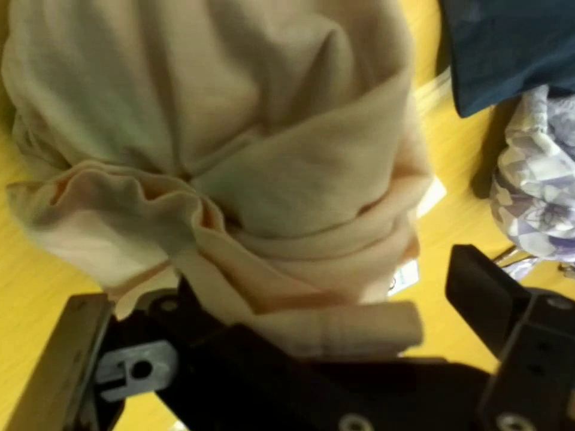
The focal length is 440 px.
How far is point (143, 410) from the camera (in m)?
0.333
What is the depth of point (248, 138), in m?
0.132
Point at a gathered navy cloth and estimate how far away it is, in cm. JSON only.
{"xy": [529, 43], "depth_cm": 19.8}
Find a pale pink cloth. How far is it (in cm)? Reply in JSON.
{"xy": [217, 136], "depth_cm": 13.3}
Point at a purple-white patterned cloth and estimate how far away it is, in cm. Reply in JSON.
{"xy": [563, 204], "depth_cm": 23.1}
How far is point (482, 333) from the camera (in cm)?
13.9
